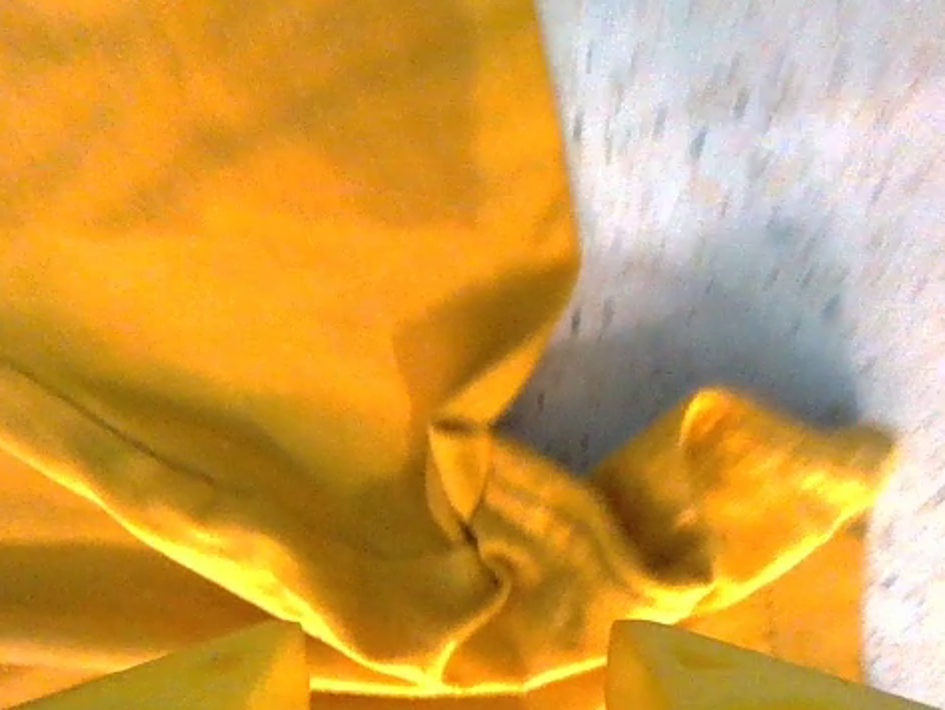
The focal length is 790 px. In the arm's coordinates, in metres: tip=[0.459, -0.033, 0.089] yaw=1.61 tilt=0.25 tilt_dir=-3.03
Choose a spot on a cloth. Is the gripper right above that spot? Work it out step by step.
Cloth: pixel (190, 247)
Where the gripper would land: (459, 478)
Error right in the image ≈ -0.054 m
Error up in the image ≈ 0.045 m
Image right, in the arm's axes = (cos(yaw), sin(yaw)) = (cos(1.61), sin(1.61)) = (-0.039, 0.999)
Image up, in the arm's axes = (-sin(yaw), cos(yaw)) = (-0.999, -0.039)
Move = error right × image right + error up × image up = -0.054 × (-0.039, 0.999) + 0.045 × (-0.999, -0.039) = (-0.043, -0.056) m
Goal = tip + move = (0.459, -0.033) + (-0.043, -0.056) = (0.416, -0.089) m
Distance to move = √((-0.043)² + (-0.056)²) = 0.071 m
Lined up (within 0.02 m)? 0.071 ≥ 0.02, so no
